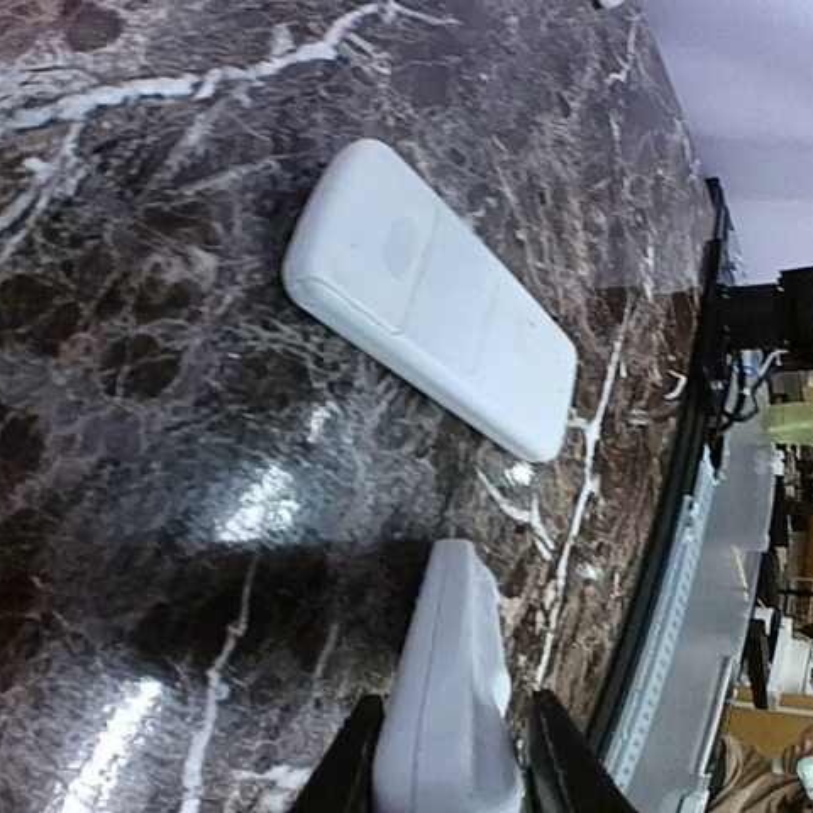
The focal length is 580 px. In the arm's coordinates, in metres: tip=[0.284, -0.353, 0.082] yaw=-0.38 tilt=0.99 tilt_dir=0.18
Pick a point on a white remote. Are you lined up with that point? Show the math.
White remote: pixel (385, 266)
Going straight down, the gripper lands at: (247, 632)
Error right in the image ~ 0.033 m
Error up in the image ~ 0.094 m
Image right, in the arm's axes = (cos(yaw), sin(yaw)) = (cos(-0.38), sin(-0.38)) = (0.929, -0.371)
Image up, in the arm's axes = (-sin(yaw), cos(yaw)) = (0.371, 0.929)
Move = error right * image right + error up * image up = 0.033 * (0.929, -0.371) + 0.094 * (0.371, 0.929) = (0.066, 0.075) m
New position = tip + move = (0.284, -0.353) + (0.066, 0.075) = (0.350, -0.278) m
Distance to move = sqrt(0.066**2 + 0.075**2) = 0.100 m
Lined up (within 0.02 m)? 0.100 >= 0.02, so no
